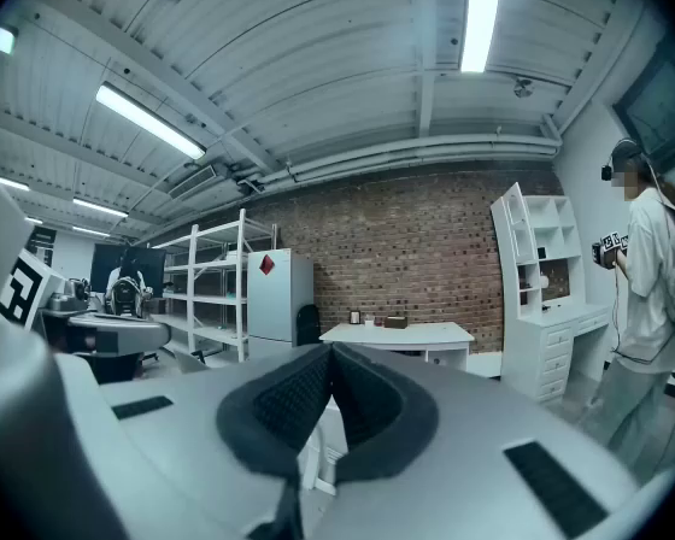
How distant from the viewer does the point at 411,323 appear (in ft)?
5.786

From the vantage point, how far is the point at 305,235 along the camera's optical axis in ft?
7.183

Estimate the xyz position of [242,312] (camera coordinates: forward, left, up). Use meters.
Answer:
(2.303, 1.298, -0.605)

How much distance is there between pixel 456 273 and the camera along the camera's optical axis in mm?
1662

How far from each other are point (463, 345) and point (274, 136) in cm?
270.4

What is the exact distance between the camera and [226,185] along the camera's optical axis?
2051 millimetres

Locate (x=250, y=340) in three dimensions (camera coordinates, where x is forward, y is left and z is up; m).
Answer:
(1.608, 0.842, -0.697)

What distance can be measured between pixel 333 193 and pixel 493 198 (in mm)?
1868

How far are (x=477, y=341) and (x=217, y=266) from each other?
3.009m

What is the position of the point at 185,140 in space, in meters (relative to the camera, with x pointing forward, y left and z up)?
(1.118, 1.416, 1.182)

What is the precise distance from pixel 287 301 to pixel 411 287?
1226mm

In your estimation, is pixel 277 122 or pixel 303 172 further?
pixel 303 172

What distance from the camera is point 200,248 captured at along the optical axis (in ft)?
8.985

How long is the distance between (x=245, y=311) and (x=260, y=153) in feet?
6.763

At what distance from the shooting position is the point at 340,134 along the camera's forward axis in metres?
1.745

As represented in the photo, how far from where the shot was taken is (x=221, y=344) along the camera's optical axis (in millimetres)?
2514

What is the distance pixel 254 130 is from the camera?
1.563 metres

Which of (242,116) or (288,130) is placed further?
(288,130)

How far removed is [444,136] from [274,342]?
250.3cm

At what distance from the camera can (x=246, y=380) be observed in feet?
0.211

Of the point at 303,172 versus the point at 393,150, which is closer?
the point at 393,150
